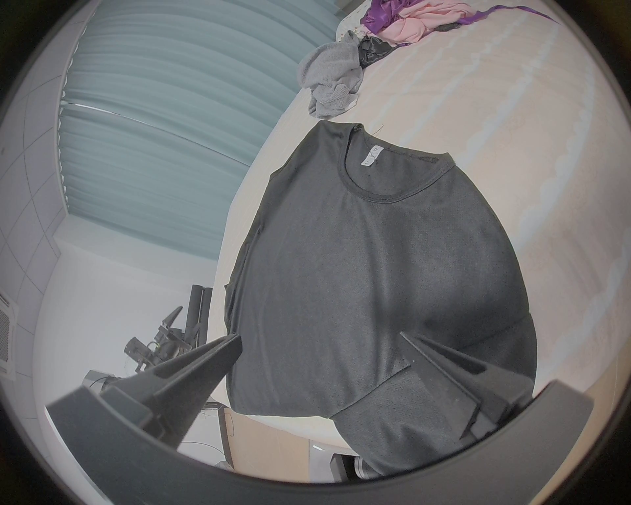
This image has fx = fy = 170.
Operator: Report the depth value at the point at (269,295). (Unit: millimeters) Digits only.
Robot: 303
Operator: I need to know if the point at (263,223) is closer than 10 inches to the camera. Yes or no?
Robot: No.
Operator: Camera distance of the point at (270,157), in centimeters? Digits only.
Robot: 66.7
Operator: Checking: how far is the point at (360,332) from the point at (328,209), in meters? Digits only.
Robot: 0.160
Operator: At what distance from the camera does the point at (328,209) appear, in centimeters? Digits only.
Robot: 23.2
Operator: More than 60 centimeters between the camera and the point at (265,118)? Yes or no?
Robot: Yes.
